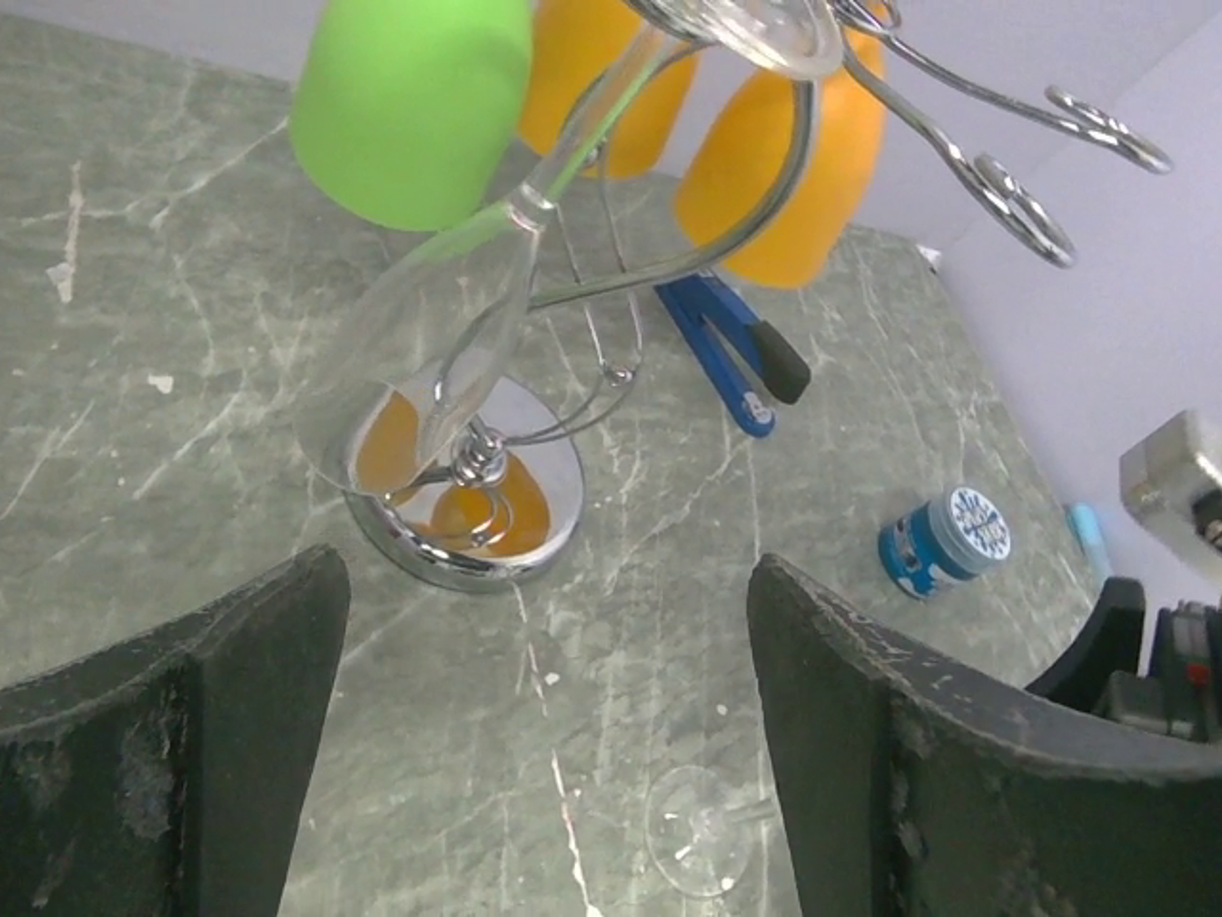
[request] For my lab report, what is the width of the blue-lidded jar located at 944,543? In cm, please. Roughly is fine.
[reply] 6
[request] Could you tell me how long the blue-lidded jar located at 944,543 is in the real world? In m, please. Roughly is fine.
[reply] 0.09
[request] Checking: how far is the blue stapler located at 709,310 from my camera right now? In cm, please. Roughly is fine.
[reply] 63
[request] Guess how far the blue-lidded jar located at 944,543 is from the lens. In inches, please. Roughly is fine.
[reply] 23
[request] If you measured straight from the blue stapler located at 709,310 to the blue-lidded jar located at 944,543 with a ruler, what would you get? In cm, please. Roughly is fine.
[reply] 24
